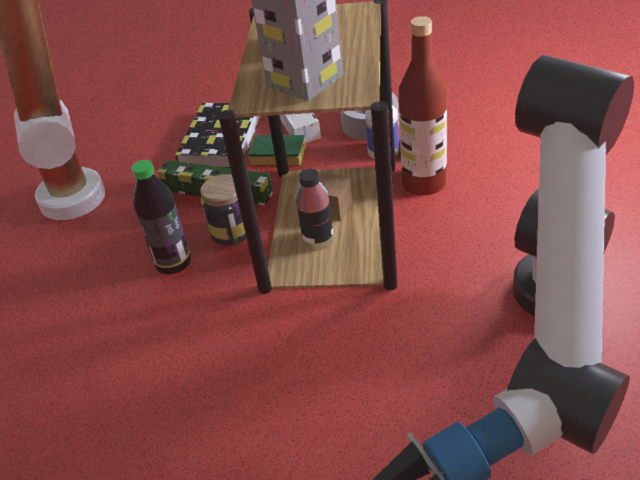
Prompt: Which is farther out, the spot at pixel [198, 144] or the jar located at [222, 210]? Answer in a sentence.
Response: The spot at pixel [198, 144] is the farther one.

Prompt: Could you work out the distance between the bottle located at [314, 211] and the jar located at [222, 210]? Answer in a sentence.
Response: It comes to 150 millimeters.

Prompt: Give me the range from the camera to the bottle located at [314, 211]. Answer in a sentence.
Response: I'd estimate 1157 millimeters.

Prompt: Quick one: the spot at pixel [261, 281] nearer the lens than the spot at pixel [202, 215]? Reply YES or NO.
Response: YES.

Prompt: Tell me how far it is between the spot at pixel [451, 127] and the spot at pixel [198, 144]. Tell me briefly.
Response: roughly 478 millimeters

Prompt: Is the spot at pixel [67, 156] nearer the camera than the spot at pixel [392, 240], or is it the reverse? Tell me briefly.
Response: Going with the spot at pixel [392, 240].

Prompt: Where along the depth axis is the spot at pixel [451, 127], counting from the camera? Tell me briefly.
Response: 1433 millimeters, roughly.

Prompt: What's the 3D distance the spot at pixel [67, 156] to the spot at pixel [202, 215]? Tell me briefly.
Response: ~245 millimeters

